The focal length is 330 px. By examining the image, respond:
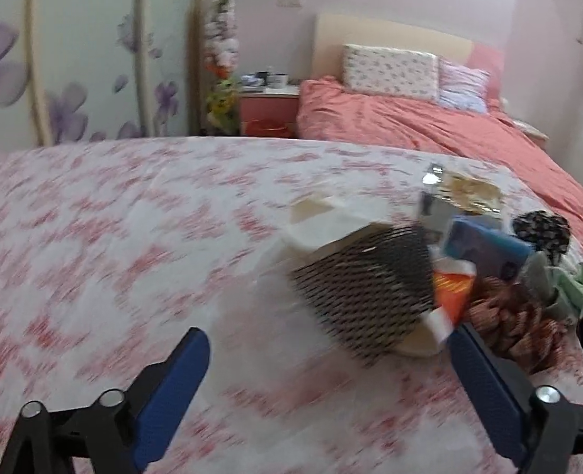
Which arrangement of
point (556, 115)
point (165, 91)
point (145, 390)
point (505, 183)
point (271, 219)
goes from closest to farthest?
point (145, 390) → point (271, 219) → point (505, 183) → point (165, 91) → point (556, 115)

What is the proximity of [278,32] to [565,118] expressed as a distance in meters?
2.743

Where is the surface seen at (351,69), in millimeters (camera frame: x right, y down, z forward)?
(372, -1114, 1929)

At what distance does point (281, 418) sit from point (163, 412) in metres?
0.106

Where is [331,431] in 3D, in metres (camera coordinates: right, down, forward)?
(0.019, 0.107, 0.155)

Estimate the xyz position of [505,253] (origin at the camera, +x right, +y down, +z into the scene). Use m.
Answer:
(0.167, 0.012, 0.215)

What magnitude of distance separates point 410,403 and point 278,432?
80 mm

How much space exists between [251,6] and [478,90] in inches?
70.45

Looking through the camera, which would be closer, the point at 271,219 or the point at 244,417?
the point at 244,417

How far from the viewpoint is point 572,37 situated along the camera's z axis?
5.451 feet

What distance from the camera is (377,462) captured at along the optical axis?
139mm

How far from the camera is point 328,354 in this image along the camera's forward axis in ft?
0.649

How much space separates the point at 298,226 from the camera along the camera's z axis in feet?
0.755

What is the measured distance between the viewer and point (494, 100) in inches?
80.03

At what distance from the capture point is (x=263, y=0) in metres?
1.891

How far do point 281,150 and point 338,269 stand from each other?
0.998ft

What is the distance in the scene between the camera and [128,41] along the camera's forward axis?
4.099 feet

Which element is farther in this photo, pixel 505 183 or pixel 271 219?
pixel 505 183

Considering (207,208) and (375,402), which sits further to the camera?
(207,208)

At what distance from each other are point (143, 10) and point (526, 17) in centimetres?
278.5

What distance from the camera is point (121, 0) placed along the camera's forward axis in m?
1.070

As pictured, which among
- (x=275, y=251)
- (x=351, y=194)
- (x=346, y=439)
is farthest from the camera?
(x=351, y=194)

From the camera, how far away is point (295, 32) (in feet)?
6.679
